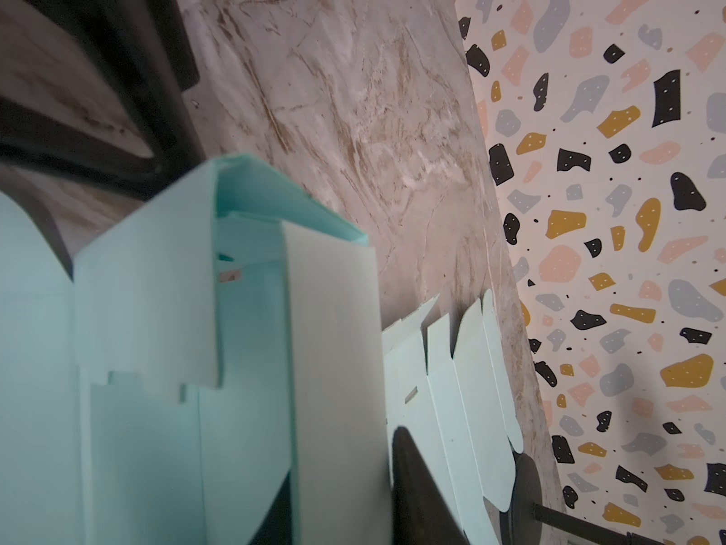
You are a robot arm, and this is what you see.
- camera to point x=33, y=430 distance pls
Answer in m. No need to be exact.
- around 0.10 m
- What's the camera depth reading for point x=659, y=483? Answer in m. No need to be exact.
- around 0.50 m
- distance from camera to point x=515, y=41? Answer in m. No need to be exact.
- around 0.43 m
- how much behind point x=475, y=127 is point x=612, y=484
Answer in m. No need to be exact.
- around 0.11 m
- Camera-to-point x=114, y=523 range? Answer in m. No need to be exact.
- around 0.11 m
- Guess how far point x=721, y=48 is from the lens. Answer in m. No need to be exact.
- around 0.33 m
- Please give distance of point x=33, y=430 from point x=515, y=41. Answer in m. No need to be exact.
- around 0.59 m
